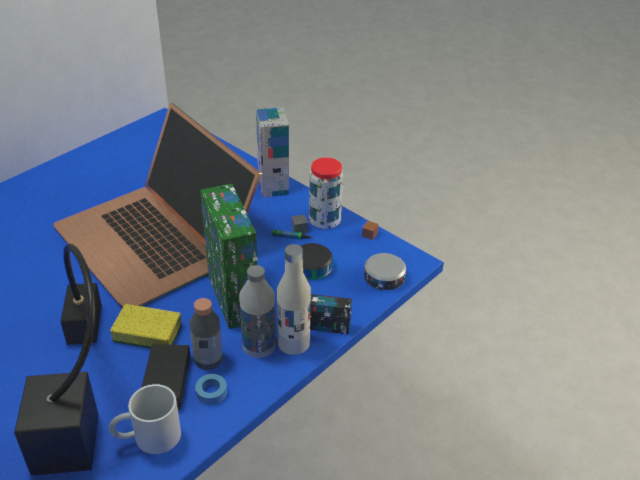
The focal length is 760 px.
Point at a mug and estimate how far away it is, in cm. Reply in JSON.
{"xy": [151, 408], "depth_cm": 128.4}
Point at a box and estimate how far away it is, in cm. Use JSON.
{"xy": [227, 247], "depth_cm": 134.0}
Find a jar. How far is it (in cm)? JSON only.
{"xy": [325, 193], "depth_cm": 164.2}
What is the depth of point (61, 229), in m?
1.671
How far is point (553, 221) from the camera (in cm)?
312.8
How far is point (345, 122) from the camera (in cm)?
369.2
